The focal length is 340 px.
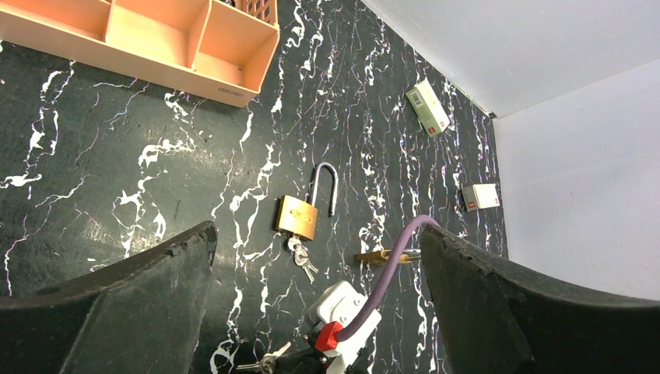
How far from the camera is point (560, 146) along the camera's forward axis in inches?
34.57

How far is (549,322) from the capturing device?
0.213 feet

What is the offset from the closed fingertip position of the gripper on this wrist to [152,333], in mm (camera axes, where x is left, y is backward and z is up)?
(45, 58, -21)

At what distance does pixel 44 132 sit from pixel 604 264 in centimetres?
98.6

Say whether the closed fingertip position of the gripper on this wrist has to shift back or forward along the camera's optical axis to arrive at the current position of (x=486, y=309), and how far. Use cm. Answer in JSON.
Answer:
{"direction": "back", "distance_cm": 6.0}

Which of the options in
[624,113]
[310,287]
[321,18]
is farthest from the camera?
[624,113]

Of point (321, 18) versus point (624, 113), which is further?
point (624, 113)

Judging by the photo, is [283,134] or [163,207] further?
[283,134]

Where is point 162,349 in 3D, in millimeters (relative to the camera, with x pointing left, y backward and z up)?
(47, -97, -46)

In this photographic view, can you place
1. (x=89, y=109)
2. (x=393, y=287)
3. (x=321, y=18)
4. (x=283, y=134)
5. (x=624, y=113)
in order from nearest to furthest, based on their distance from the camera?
(x=89, y=109)
(x=283, y=134)
(x=393, y=287)
(x=321, y=18)
(x=624, y=113)

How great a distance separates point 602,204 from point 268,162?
786 mm

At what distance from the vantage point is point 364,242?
1.728ft

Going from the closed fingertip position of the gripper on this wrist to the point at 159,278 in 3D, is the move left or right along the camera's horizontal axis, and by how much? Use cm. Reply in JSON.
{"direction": "left", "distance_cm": 4.4}

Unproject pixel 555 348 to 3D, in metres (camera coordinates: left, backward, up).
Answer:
(-0.044, -0.064, -0.030)

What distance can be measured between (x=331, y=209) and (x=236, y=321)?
202 mm

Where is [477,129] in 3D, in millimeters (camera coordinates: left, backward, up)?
(-429, -934, 169)

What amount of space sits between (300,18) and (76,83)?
14.33 inches

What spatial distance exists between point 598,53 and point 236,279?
3.146 feet

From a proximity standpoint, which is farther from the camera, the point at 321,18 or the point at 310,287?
the point at 321,18

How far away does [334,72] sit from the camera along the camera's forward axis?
0.585 m

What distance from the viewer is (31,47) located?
0.305 metres

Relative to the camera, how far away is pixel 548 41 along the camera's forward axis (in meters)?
0.780

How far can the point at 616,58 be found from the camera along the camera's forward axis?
799mm

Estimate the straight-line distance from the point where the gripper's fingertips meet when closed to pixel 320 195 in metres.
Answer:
0.343

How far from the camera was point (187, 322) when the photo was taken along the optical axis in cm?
11.4

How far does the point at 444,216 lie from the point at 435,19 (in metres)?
0.442

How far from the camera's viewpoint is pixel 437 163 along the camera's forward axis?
0.738 m
